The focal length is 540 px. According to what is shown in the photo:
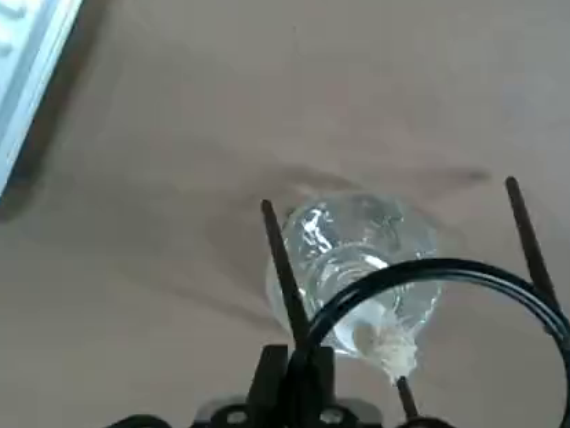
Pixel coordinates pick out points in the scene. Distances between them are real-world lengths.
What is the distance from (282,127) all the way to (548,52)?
133 millimetres

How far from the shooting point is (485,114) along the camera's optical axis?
0.25m

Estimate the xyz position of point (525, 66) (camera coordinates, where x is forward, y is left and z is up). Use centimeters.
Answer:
(24.7, -11.6, 7.1)

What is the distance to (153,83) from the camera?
0.861 ft

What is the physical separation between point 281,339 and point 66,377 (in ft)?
0.40

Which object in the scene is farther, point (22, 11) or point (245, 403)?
point (22, 11)

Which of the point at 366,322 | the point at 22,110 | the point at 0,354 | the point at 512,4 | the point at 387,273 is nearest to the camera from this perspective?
the point at 387,273

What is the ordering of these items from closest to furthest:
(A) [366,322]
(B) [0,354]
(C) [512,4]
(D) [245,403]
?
(D) [245,403]
(A) [366,322]
(C) [512,4]
(B) [0,354]

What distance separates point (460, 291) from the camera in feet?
0.91

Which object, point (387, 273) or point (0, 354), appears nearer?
point (387, 273)

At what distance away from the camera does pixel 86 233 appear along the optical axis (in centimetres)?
28.4

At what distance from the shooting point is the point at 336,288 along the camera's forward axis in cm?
26.1

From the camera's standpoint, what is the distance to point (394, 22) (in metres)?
0.25

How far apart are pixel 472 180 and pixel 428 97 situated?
0.158 ft

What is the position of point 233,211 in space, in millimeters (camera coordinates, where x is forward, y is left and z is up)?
(276, 26, 1)

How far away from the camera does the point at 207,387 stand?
0.30 m

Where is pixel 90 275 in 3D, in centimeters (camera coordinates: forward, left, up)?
(29.0, 10.2, -3.2)

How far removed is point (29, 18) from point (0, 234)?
0.11 metres

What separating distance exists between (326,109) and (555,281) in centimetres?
15.1

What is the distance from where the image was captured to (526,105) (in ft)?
0.82

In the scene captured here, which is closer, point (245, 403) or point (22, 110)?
point (245, 403)

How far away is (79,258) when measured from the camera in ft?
0.94

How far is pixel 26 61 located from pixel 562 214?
0.27 m
